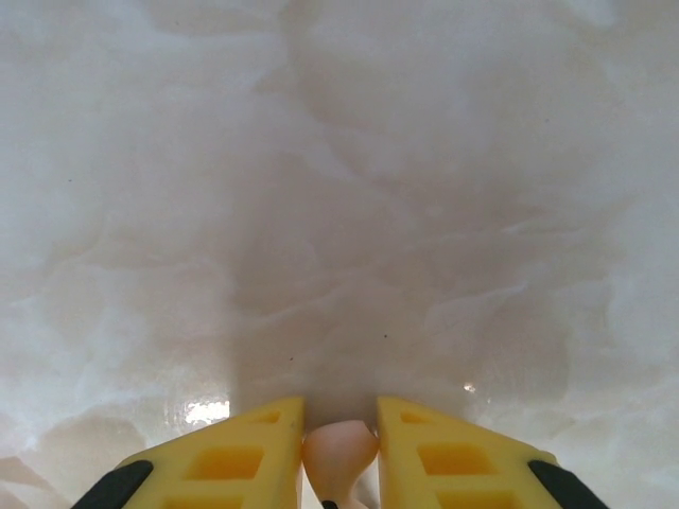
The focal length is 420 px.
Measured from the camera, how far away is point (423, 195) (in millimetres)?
81

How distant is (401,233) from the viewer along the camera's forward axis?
0.082 meters

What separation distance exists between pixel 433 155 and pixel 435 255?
19mm

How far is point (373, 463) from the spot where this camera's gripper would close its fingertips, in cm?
1.5

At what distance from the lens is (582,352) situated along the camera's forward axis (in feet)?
0.288

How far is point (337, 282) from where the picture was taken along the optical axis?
85 millimetres

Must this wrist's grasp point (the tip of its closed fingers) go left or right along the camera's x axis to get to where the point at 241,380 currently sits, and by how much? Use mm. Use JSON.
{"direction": "left", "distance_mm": 22}

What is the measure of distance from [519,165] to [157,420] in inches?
3.72

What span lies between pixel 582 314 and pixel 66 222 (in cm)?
10.7

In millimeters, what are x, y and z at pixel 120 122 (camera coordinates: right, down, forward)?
(-42, -26, 78)

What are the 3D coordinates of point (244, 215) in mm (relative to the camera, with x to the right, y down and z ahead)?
(-19, -9, 82)

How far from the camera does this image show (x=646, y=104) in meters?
0.075

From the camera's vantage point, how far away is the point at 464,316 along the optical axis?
0.086m

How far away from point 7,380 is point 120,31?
0.259ft

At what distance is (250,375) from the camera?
9.1cm

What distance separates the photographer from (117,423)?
95 mm

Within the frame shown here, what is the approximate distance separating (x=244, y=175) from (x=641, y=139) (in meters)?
0.075

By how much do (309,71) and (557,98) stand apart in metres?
0.046

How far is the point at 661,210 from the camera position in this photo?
80 mm

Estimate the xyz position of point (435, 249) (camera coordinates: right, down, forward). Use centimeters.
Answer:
(1.9, -0.2, 8.3)

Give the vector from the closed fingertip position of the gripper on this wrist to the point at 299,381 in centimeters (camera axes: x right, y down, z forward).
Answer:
(-0.9, -0.9, -0.2)
